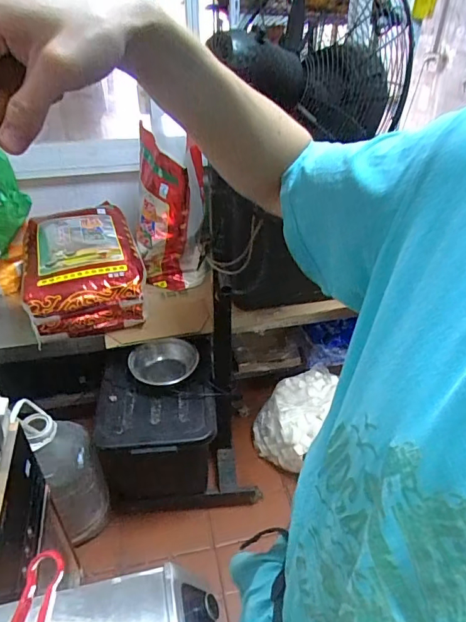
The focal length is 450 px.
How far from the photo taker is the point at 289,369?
1844 millimetres

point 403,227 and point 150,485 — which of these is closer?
point 403,227

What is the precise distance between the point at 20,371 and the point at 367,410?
1.573 metres

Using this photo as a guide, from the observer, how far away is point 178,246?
164.2 centimetres

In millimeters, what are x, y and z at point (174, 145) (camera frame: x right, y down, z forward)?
(-253, -721, 1949)

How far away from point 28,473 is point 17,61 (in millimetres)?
972

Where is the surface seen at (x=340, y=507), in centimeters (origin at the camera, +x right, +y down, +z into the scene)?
(6.9, 12.6, 28.6)

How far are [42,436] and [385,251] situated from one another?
1199mm

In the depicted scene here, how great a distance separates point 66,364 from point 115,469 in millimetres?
429

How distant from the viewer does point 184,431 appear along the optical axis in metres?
1.307

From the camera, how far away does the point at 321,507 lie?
314 mm

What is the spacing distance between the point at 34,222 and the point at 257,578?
171.2 centimetres

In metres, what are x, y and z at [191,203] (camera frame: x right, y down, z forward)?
(-0.145, -0.380, 1.576)

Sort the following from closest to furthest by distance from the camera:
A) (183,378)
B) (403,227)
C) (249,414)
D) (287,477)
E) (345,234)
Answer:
(403,227) < (345,234) < (183,378) < (287,477) < (249,414)

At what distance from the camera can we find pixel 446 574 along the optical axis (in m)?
0.210

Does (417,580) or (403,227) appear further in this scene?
(403,227)

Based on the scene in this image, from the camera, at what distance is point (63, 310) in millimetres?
1342

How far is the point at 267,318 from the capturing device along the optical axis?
1.591m

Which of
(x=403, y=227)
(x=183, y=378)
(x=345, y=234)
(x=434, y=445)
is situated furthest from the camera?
(x=183, y=378)

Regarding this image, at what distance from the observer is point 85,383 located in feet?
5.749

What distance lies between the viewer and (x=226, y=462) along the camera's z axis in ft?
5.191

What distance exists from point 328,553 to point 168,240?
54.95 inches

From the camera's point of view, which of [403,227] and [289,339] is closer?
[403,227]
